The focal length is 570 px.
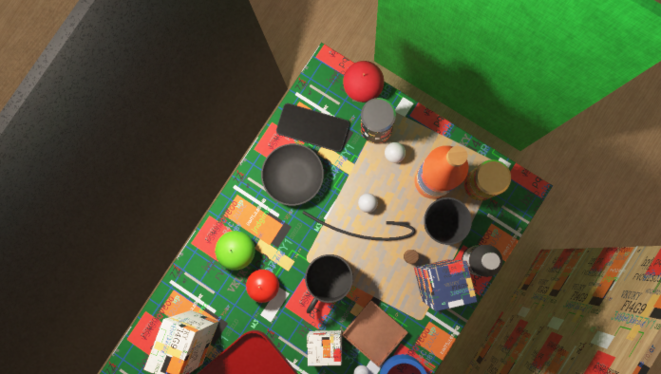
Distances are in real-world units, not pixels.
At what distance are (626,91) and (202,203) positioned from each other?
1478 millimetres

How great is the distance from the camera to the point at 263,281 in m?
1.105

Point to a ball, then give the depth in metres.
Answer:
(368, 202), 1.131 metres

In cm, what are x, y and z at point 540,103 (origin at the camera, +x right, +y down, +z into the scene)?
(55.3, -21.8, 148.8)

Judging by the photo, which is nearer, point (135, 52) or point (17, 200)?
point (17, 200)

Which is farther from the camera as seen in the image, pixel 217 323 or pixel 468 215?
pixel 217 323

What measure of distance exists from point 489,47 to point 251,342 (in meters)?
0.884

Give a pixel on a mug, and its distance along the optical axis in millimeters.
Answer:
(328, 279), 1153 millimeters

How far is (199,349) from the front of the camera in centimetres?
107.7

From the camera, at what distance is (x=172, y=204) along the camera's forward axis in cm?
161.5

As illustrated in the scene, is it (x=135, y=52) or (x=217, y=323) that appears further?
(x=217, y=323)

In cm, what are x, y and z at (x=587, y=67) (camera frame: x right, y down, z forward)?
(54.1, -25.1, 119.4)

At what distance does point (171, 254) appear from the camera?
188.2cm

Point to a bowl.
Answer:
[292,174]

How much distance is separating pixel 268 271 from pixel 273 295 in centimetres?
5.0

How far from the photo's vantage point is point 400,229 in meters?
1.161

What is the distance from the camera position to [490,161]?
1.046m

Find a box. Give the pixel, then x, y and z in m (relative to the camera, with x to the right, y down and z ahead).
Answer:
[180, 345], at (-0.263, 0.278, 0.989)

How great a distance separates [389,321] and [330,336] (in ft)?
0.432

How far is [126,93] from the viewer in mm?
1059

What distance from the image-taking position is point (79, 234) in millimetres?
1212
